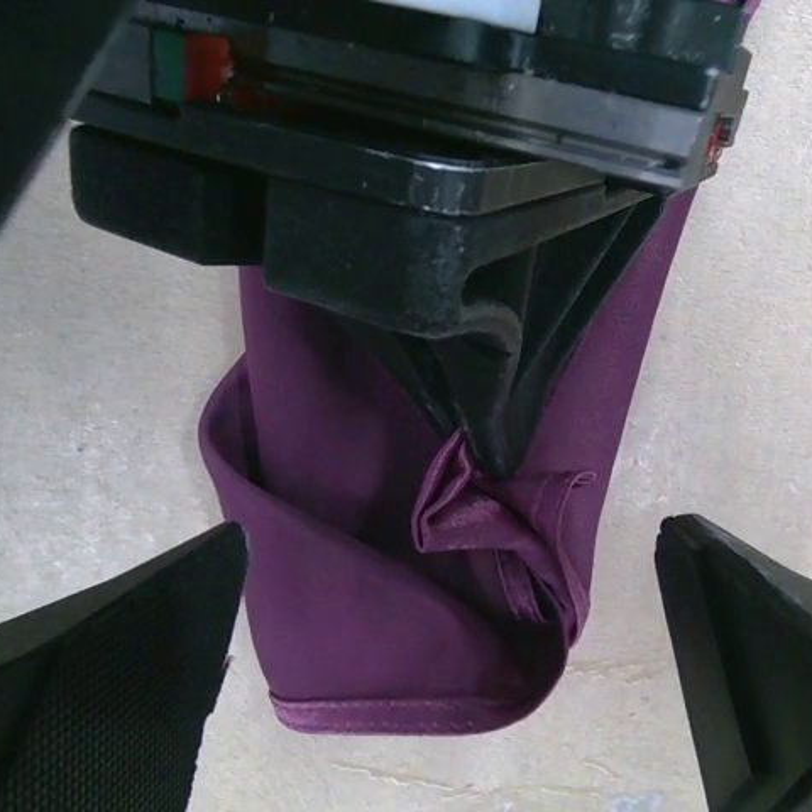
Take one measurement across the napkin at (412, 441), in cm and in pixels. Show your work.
Physical size ~ 10.0 cm
Opposite edges: (213, 392), (606, 489)
Size in pixels = sqrt((606 - 213)**2 + (489 - 392)**2) = 405 px
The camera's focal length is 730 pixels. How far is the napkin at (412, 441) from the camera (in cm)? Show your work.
Depth = focal length * physical size / size in pixels = 730 * 10.0 / 405 = 18.0 cm
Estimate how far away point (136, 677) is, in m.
0.104
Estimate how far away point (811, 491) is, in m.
0.219
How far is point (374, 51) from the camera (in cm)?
6.8
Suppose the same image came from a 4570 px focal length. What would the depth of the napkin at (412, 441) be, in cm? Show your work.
Depth = focal length * physical size / size in pixels = 4570 * 10.0 / 405 = 112.8 cm
